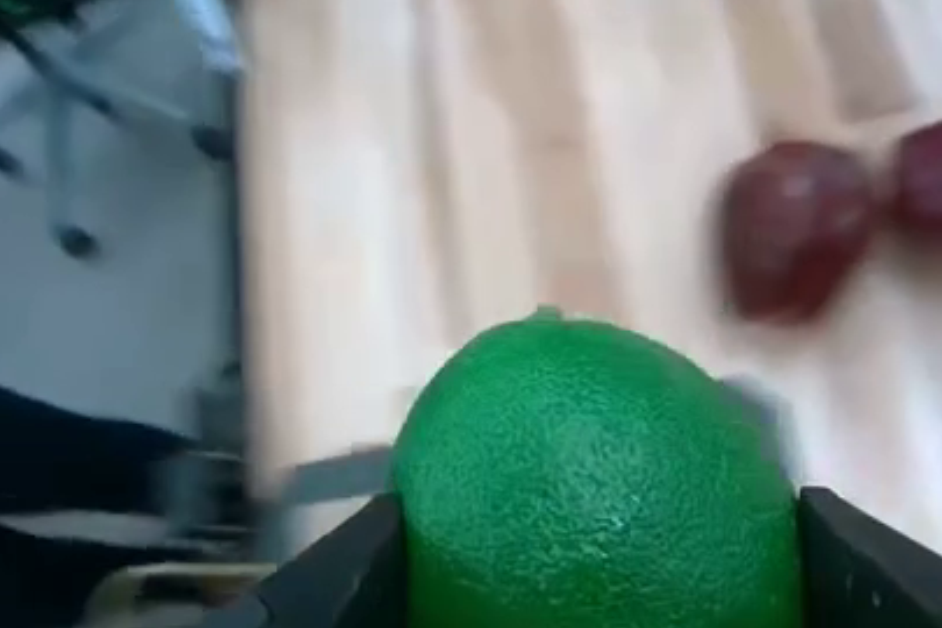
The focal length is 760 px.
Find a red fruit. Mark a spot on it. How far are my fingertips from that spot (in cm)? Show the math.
Where the fingertips would meet: at (574, 527), depth ≈ 10.9 cm
Red fruit: at (796, 196), depth ≈ 32.7 cm
Ahead = object depth - fingertip depth = 32.7 - 10.9 = 21.8 cm
Right of the fingertips ≈ 11.8 cm
Down from the fingertips ≈ -10.7 cm
Total distance = √(ahead² + right² + down²) = √(21.8² + 11.8² + (-10.7)²) = 27.0 cm
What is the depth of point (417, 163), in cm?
47.2
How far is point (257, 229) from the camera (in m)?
0.498
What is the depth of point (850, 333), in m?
0.369
